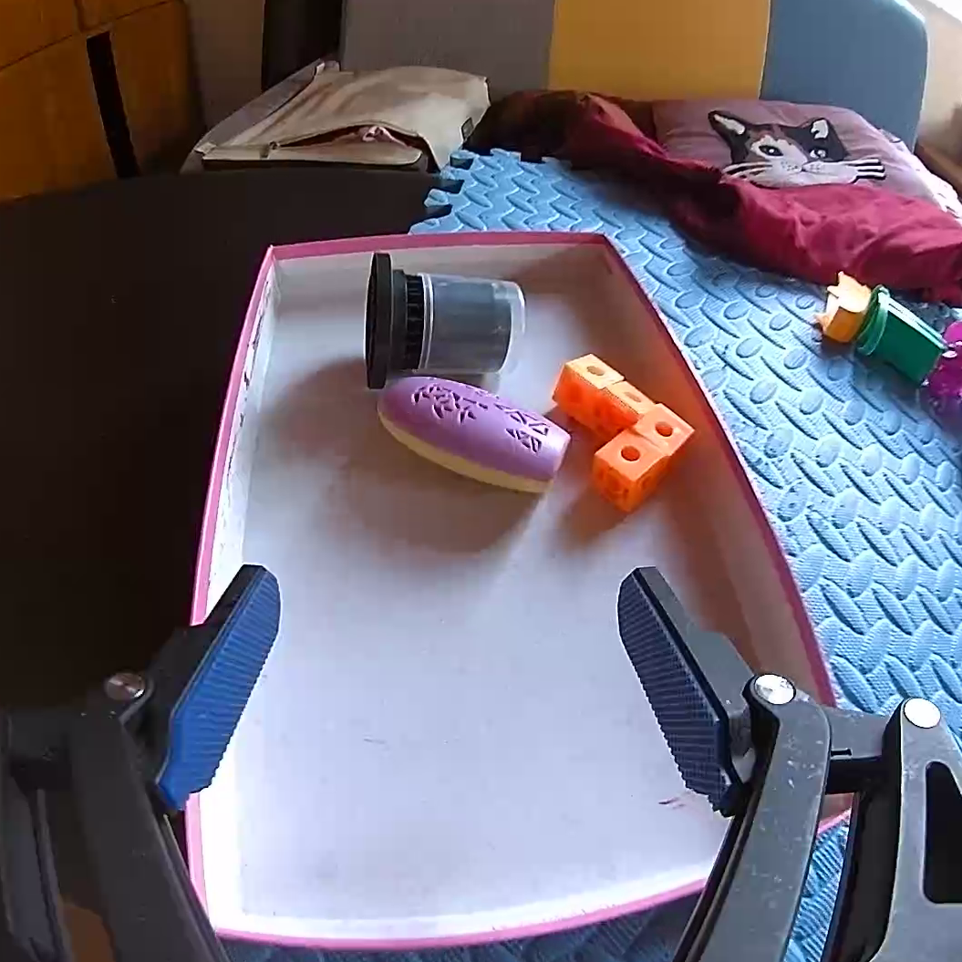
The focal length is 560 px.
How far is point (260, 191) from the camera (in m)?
0.43
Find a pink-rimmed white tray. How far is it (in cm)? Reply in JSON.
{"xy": [449, 762], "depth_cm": 14.6}
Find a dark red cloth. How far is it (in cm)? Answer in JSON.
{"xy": [889, 239], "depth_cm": 31.6}
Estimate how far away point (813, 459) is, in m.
0.23
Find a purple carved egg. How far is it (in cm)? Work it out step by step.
Position in the image: (463, 429)
Edges: (382, 393), (557, 468)
Size in the image = sqrt((557 - 382)^2 + (468 - 393)^2) = 190 px
Actual size: about 7.1 cm
Depth = focal length * actual size / size in the image = 560 * 7.1 / 190 = 20.9 cm
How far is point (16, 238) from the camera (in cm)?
42.1
